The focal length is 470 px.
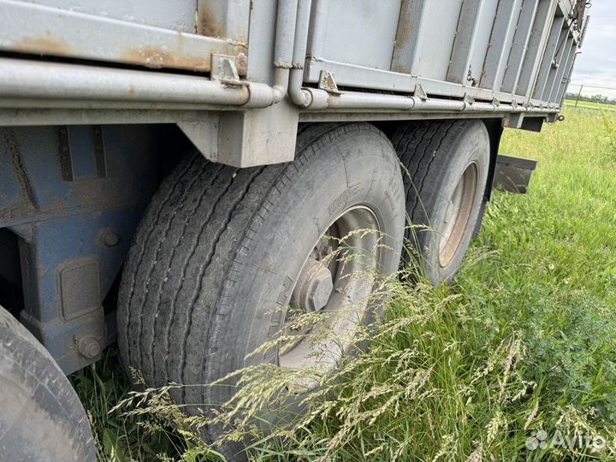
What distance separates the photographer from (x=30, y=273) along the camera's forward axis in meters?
1.25

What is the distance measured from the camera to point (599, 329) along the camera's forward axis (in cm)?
198

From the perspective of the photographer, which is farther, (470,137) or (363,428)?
(470,137)

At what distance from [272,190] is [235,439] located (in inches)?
29.4

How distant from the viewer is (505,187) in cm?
497

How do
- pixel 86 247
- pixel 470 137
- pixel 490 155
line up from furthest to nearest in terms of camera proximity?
pixel 490 155, pixel 470 137, pixel 86 247

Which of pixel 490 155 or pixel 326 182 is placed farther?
pixel 490 155

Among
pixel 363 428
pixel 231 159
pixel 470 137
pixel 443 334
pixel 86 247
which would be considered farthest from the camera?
pixel 470 137

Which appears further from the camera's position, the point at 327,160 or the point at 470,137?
the point at 470,137

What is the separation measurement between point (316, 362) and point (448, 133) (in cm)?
156

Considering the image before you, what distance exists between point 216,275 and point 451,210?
201cm

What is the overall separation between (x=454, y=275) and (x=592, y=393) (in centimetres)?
147

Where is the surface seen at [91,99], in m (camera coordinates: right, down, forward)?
(-0.34, -0.20, 0.72)

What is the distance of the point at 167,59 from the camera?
0.83 m

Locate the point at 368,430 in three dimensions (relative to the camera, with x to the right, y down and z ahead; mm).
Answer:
(213, 705, 1648)

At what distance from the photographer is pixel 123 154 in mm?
1392

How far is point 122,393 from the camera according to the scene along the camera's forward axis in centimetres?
184

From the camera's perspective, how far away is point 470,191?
11.0ft

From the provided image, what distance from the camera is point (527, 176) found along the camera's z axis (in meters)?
4.75

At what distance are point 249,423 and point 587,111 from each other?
2537 centimetres

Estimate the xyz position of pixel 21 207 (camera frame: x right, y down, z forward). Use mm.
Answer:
(-706, -58, 1152)

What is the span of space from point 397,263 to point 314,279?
604 mm

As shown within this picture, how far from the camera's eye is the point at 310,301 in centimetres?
172
